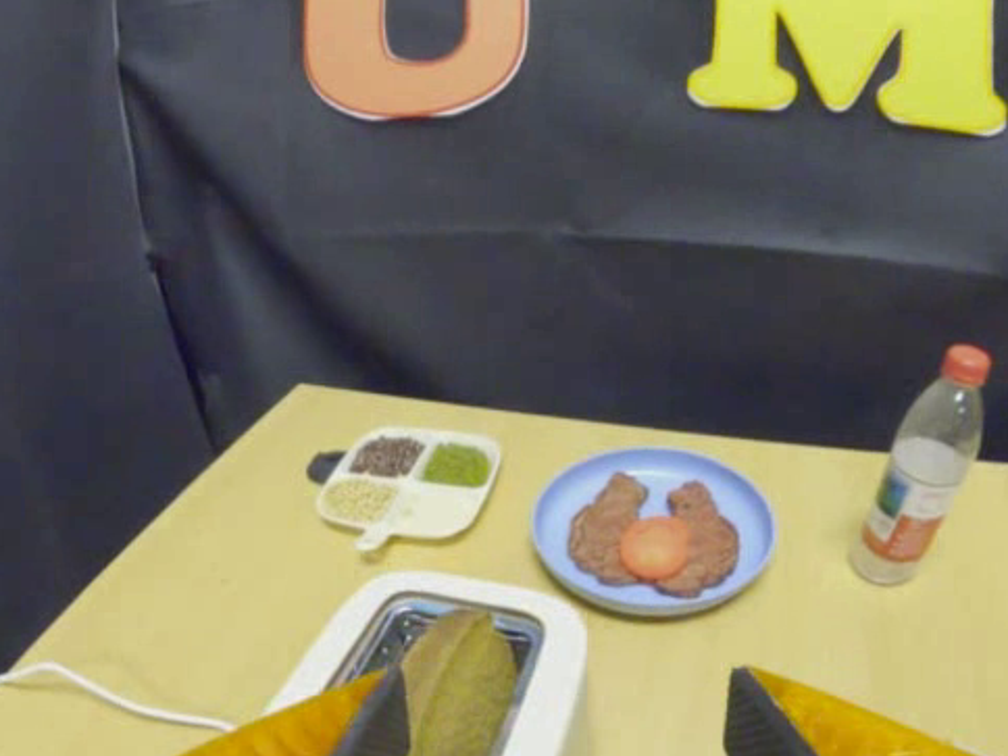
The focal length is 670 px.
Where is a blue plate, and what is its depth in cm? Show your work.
Position in the image: (661, 465)
Endpoints: (534, 533), (775, 533)
Apparent size = 775 - 534 = 241 px
True size ≈ 20.7 cm
Distance from the camera = focal length × true size / apparent size = 670 × 20.7 / 241 = 57.5 cm
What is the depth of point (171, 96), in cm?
64.2
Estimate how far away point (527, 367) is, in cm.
83.4
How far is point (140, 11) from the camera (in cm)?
57.7
